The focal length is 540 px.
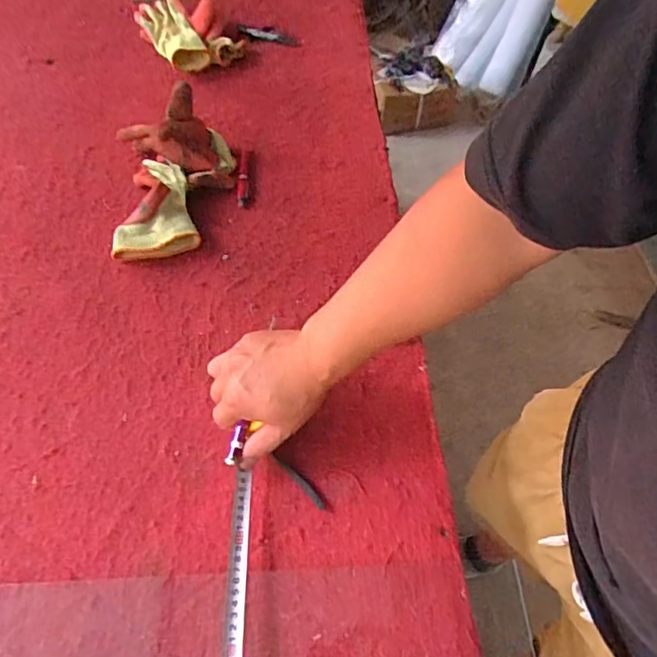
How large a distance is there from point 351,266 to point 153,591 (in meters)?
0.482

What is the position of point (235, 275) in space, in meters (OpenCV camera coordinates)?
(-0.132, -0.076, 0.771)

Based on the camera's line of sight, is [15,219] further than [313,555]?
Yes

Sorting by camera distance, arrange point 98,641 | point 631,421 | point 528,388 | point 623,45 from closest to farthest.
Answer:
point 623,45
point 631,421
point 98,641
point 528,388

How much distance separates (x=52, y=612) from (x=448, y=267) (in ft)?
1.628

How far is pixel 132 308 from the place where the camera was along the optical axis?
74.5cm

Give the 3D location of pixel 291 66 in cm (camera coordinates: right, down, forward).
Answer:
(-7.5, -54.2, 112.5)

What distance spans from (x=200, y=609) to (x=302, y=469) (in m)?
0.170

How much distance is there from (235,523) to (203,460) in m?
0.089

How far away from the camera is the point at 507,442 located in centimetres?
70.0

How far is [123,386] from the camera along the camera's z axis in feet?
2.183

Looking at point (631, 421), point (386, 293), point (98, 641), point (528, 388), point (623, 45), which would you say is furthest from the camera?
point (528, 388)

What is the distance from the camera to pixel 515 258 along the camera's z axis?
16.21 inches

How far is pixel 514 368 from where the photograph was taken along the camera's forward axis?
1712 mm

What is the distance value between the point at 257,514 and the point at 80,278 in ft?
1.443

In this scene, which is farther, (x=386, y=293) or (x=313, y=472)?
(x=313, y=472)

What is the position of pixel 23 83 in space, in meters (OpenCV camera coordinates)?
(-0.579, -0.465, 1.050)

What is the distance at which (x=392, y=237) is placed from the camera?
463 mm

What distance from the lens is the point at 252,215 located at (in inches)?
33.46

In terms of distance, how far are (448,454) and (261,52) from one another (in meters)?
1.134

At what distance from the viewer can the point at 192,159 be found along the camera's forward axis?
88.5 cm

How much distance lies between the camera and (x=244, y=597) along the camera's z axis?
0.512 meters

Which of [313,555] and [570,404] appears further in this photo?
[570,404]
